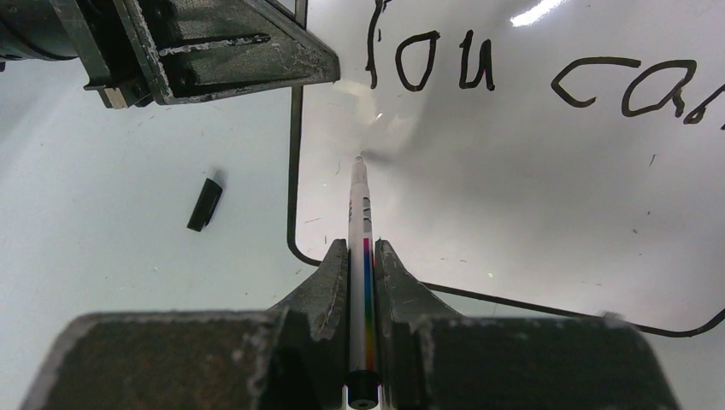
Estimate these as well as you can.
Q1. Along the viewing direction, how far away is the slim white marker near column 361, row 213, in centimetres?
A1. 15.6 centimetres.

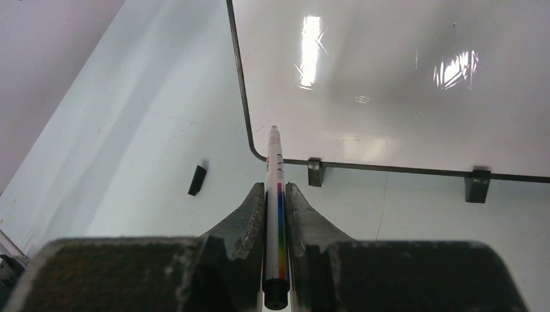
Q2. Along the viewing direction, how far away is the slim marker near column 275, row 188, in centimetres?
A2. 13.4 centimetres.

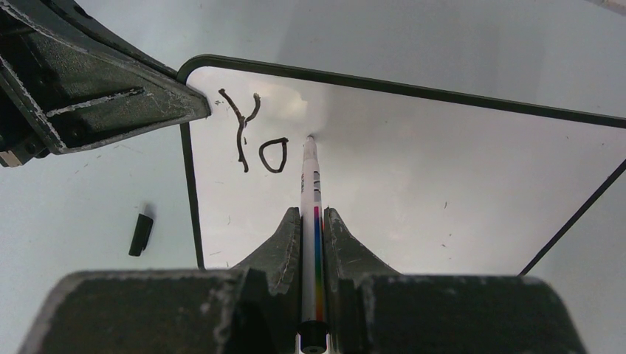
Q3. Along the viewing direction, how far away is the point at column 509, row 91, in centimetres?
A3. 38.2 centimetres.

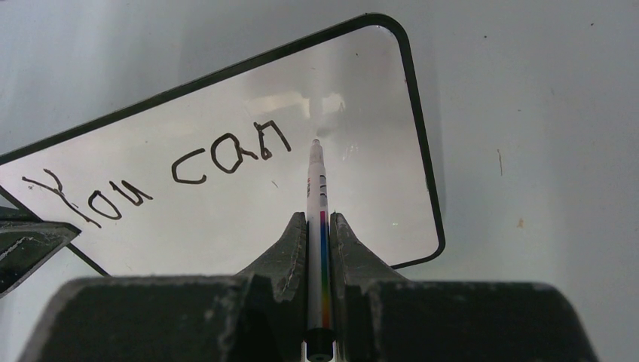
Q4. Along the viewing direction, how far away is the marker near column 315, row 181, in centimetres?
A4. 16.0 centimetres.

